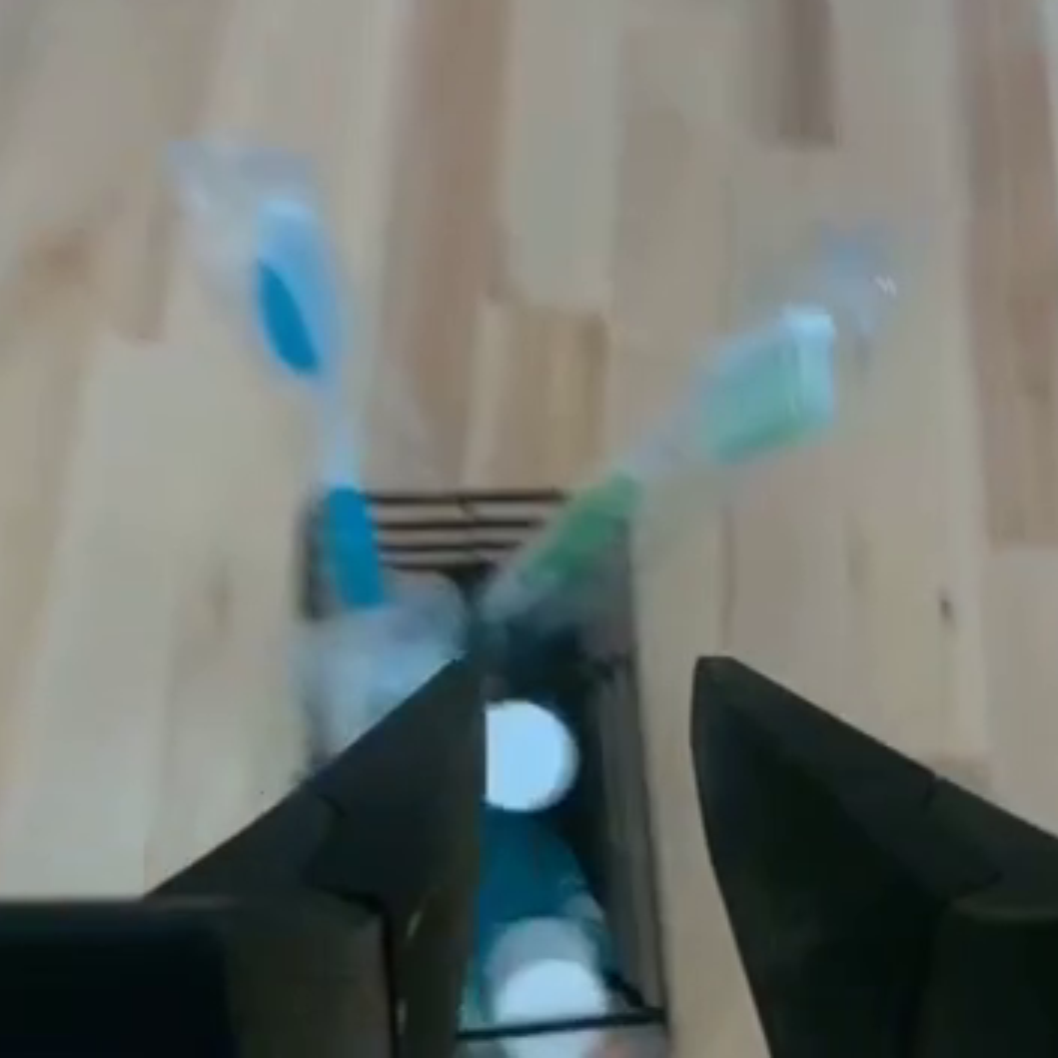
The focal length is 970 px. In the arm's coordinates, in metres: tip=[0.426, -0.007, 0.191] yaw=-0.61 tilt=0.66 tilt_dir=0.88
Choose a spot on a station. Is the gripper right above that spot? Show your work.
Station: at (511, 765)
Where the gripper would land: (534, 763)
Error right in the picture: about -0.005 m
Error up in the picture: about -0.001 m
Picture right, in the arm's axes = (cos(yaw), sin(yaw)) = (cos(-0.61), sin(-0.61)) = (0.820, -0.573)
Picture up, in the arm's axes = (-sin(yaw), cos(yaw)) = (0.573, 0.820)
Move = error right * picture right + error up * picture up = -0.005 * (0.820, -0.573) + (-0.001) * (0.573, 0.820) = (-0.005, 0.002) m
New position = tip + move = (0.426, -0.007) + (-0.005, 0.002) = (0.421, -0.005) m
Length of the move = sqrt((-0.005)^2 + 0.002^2) = 0.005 m
Lined up (within 0.02 m)? 0.005 < 0.02, so yes
